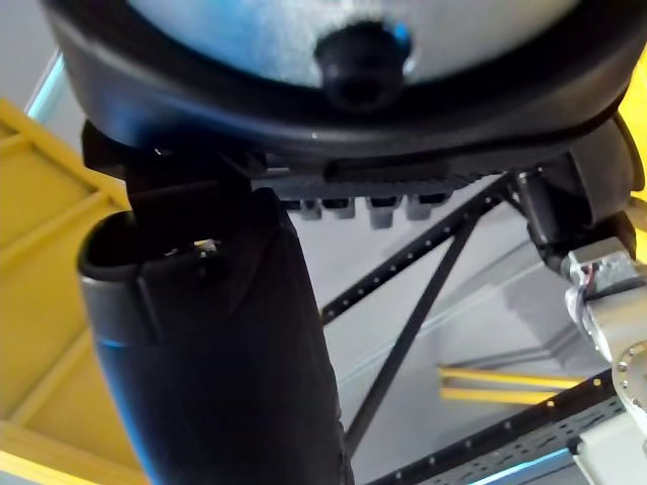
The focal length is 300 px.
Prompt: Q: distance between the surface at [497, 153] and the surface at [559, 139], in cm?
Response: It's about 1.3 cm.

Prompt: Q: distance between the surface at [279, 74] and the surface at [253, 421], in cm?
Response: It's about 6.4 cm.

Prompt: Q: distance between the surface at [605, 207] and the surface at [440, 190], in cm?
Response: It's about 19.7 cm.

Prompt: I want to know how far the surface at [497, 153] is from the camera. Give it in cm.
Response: The depth is 6.1 cm.

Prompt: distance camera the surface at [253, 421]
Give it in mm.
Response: Roughly 60 mm.

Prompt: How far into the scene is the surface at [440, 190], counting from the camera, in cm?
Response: Around 7.5 cm.

